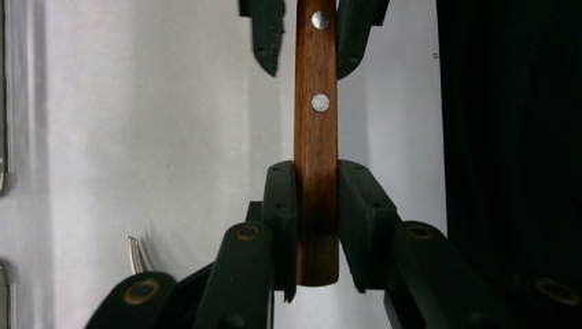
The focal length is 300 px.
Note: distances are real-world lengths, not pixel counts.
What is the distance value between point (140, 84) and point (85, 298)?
12.3 centimetres

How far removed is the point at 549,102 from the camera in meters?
0.157

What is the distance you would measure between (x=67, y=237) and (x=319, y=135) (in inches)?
6.46

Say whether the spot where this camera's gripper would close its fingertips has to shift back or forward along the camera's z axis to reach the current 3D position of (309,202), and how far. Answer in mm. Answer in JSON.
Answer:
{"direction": "back", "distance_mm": 27}

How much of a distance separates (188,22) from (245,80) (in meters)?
0.047

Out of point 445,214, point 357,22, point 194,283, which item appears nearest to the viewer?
point 194,283

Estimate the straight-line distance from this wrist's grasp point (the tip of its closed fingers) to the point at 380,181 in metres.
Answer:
0.051

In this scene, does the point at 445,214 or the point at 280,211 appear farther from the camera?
the point at 445,214

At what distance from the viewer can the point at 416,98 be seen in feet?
0.491

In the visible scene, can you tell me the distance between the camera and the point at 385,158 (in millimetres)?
150

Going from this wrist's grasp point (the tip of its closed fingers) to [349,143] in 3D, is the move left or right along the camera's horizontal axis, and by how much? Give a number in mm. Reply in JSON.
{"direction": "right", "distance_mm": 20}

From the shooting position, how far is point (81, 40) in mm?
171

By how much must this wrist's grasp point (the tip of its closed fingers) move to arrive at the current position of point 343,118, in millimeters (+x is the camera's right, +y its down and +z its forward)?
(18, -31, 40)

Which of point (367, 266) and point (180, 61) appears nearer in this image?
point (367, 266)

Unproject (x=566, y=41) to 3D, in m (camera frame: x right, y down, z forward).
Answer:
(0.141, -0.063, 0.151)

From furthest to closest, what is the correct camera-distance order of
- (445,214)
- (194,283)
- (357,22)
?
(445,214) > (357,22) > (194,283)

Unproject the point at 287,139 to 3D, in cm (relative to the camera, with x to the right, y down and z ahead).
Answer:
(-0.2, -1.3, 15.6)

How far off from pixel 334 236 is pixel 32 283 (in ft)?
0.603

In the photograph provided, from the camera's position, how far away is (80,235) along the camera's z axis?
6.53 inches

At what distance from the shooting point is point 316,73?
8.6cm

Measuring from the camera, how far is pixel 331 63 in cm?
8.6

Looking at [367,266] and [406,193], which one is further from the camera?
[406,193]

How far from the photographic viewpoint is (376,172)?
0.493ft

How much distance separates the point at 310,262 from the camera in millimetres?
88

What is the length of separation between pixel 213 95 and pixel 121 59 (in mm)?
59

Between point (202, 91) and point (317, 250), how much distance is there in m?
0.114

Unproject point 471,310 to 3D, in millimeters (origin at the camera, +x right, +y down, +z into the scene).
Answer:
(28, 22, 45)
